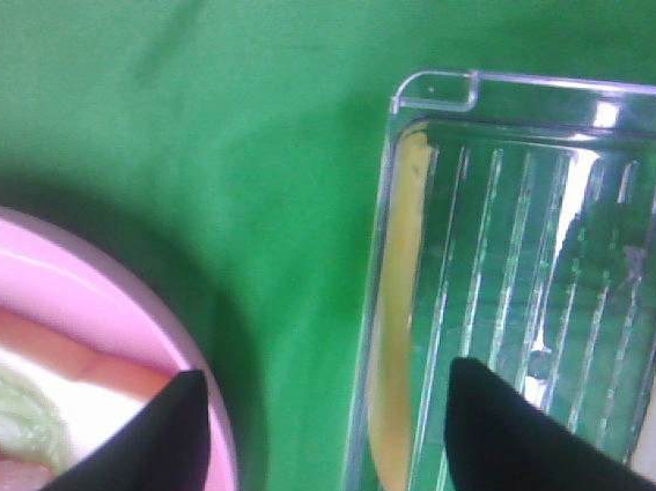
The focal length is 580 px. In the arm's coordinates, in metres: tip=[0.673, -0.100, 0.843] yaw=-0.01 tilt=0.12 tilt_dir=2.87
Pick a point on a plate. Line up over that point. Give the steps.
Plate: at (10, 259)
Where the gripper would land: (343, 254)
Gap right in the image ~ -0.123 m
Gap up in the image ~ -0.004 m
Image right, in the arm's axes = (cos(yaw), sin(yaw)) = (cos(-0.01), sin(-0.01)) = (1.000, -0.010)
Image up, in the arm's axes = (-sin(yaw), cos(yaw)) = (0.010, 1.000)
Move = gap right * image right + gap up * image up = -0.123 * (1.000, -0.010) + (-0.004) * (0.010, 1.000) = (-0.123, -0.003) m
New position = tip + move = (0.673, -0.100) + (-0.123, -0.003) = (0.550, -0.103) m
Distance to move = sqrt((-0.123)**2 + (-0.003)**2) = 0.123 m
Lined up already (within 0.02 m)? 0.123 >= 0.02, so no
